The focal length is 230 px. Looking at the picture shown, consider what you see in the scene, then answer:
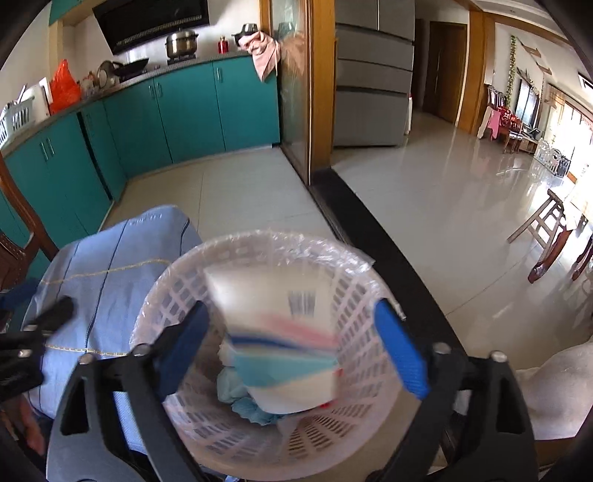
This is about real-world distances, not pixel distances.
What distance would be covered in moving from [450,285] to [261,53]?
1629 mm

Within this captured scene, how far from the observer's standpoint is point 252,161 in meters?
1.503

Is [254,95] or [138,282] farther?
[254,95]

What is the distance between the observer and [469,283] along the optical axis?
30.18 inches

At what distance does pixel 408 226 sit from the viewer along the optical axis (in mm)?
1027

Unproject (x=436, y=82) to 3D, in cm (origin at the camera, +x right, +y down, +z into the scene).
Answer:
(263.4, -291.2, 280.4)

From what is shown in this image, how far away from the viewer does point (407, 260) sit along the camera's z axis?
827mm

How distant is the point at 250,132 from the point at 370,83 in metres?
0.951

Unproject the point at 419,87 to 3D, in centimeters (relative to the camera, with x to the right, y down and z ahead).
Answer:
(237.8, -288.7, 308.8)

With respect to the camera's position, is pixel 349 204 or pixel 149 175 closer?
pixel 349 204

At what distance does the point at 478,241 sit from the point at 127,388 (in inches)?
54.72

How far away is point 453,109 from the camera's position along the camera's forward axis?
9.005ft

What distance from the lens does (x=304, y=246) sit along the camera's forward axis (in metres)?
0.283

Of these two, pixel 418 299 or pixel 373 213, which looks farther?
pixel 373 213

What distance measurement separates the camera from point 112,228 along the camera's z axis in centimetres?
39.0

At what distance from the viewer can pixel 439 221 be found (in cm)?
105.2

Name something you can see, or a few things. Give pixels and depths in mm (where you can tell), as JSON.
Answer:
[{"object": "white lattice trash basket", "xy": [355, 296], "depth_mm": 265}, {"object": "orange bag", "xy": [64, 86]}, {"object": "barcode", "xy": [302, 303]}, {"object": "wooden stool", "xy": [552, 237]}]

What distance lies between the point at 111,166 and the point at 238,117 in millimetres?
958
